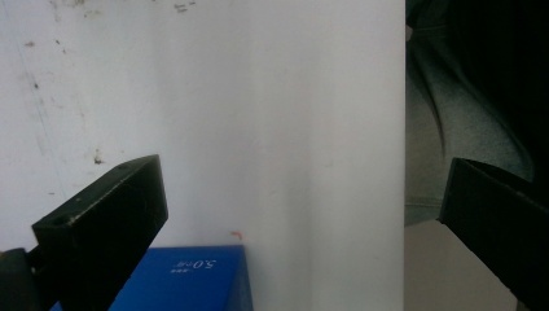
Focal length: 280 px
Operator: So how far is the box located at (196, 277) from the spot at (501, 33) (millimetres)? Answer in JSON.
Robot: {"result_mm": 333}
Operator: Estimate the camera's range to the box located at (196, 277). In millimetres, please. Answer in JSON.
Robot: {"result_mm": 209}
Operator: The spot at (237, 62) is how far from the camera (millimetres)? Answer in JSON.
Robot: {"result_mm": 214}
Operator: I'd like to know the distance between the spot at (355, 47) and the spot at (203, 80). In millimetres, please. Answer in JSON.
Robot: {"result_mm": 117}
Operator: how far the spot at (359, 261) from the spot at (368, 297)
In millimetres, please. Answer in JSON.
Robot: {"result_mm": 39}
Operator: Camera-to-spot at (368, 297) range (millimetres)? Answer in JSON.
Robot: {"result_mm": 257}
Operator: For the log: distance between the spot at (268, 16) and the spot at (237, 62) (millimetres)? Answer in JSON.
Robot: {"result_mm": 40}
